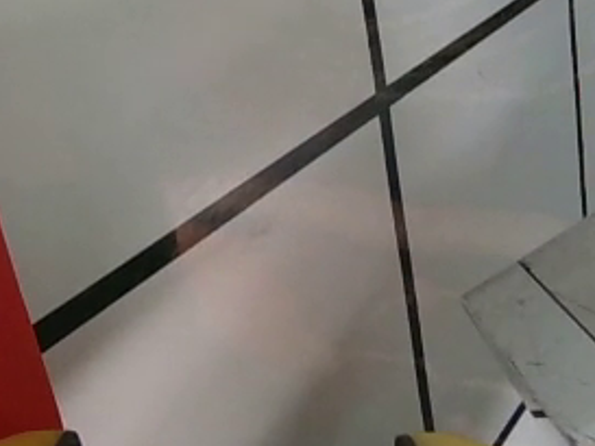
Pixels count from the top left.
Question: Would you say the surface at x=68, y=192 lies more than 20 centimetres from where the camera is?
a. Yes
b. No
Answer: b. No

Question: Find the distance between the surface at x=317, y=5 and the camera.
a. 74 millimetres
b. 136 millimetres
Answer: b. 136 millimetres

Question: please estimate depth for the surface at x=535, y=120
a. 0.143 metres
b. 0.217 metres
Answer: b. 0.217 metres

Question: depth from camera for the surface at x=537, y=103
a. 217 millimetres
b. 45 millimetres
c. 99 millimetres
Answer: a. 217 millimetres

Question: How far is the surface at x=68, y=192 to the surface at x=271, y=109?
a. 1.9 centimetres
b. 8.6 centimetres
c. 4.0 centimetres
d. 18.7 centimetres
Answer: c. 4.0 centimetres

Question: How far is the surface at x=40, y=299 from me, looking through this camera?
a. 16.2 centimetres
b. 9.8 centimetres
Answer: b. 9.8 centimetres

